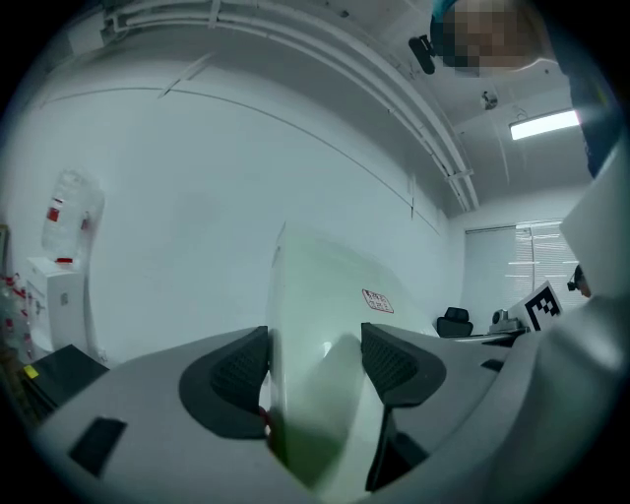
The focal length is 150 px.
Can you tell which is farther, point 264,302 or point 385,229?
point 385,229

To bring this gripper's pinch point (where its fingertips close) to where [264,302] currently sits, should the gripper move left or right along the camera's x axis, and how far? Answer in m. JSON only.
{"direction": "left", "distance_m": 0.283}

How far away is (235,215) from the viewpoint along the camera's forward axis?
2.330 feet

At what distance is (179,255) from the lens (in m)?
0.58

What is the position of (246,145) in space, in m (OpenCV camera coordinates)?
(-0.409, -0.645, 0.728)

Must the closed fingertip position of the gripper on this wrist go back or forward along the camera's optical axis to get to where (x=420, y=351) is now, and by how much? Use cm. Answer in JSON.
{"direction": "back", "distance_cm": 5.9}

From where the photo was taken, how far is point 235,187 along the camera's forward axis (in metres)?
0.71

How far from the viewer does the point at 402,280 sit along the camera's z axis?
131.0 cm

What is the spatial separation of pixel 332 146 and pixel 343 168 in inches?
8.07

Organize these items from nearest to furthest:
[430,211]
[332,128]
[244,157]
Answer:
[244,157]
[332,128]
[430,211]

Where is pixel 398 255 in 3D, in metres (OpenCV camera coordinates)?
(0.778, 0.022, 1.292)

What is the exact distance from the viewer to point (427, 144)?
113.7 centimetres

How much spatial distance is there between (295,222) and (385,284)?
748 mm

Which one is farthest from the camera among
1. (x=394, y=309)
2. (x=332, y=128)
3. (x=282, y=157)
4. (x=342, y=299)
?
(x=332, y=128)

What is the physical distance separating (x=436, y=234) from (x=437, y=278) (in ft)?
2.02

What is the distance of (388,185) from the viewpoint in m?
1.29

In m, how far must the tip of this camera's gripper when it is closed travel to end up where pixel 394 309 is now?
0.08

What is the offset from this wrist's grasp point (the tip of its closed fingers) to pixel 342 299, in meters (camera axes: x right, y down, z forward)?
(0.014, -0.015, 0.009)

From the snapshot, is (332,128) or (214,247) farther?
(332,128)

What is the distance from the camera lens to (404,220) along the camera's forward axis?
137.4 cm

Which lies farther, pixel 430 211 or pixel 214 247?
pixel 430 211

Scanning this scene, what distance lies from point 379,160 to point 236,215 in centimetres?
139.4

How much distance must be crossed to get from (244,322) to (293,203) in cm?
72.6

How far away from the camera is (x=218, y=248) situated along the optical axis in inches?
26.30

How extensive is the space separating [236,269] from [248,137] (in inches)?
31.21

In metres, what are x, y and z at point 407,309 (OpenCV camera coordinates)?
(0.108, 0.067, 0.153)

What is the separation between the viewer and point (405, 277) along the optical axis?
1.34m
